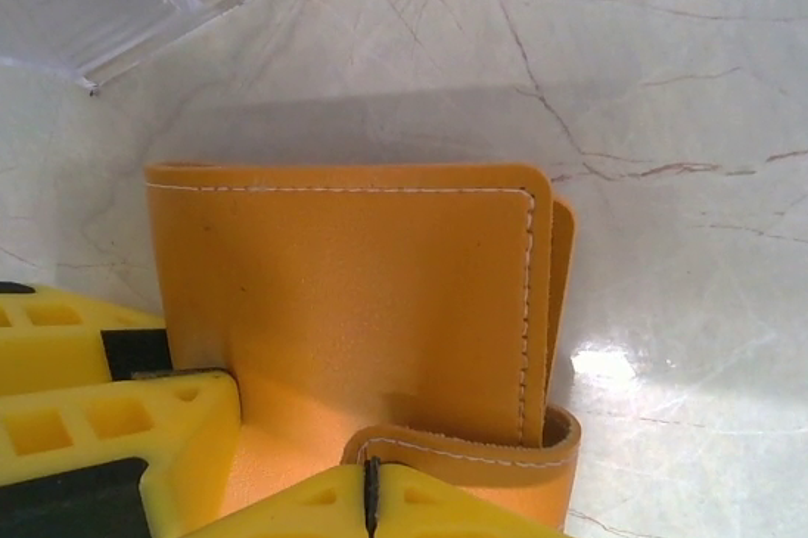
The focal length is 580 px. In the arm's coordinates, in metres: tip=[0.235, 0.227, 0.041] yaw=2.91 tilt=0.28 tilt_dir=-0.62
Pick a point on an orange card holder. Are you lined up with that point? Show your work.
Orange card holder: at (376, 305)
Going straight down, the gripper lands at: (382, 467)
Offset right in the picture ≈ -0.002 m
Offset up in the picture ≈ 0.027 m
Picture right, in the arm's axes = (cos(yaw), sin(yaw)) = (cos(2.91), sin(2.91)) = (-0.973, 0.230)
Picture up, in the arm's axes = (-sin(yaw), cos(yaw)) = (-0.230, -0.973)
Move = offset right · picture right + offset up · picture up = -0.002 · (-0.973, 0.230) + 0.027 · (-0.230, -0.973) = (-0.004, -0.027) m
Goal = tip + move = (0.235, 0.227) + (-0.004, -0.027) = (0.231, 0.200) m
Distance to move = √((-0.004)² + (-0.027)²) = 0.027 m
Lined up (within 0.02 m)? 0.027 ≥ 0.02, so no
